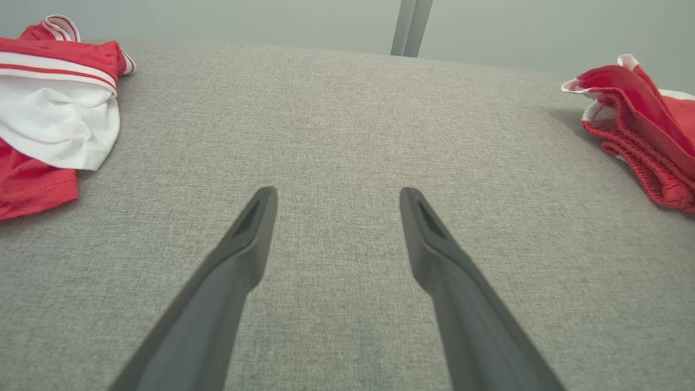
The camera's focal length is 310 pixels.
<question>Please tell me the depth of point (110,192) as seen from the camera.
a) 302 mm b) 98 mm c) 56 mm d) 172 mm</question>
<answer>d</answer>
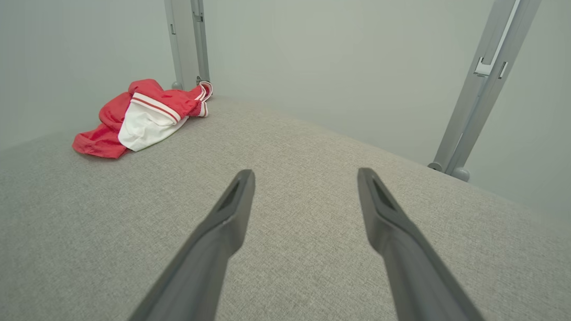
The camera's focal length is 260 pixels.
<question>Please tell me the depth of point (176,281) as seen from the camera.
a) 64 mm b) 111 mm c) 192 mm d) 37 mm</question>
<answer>a</answer>
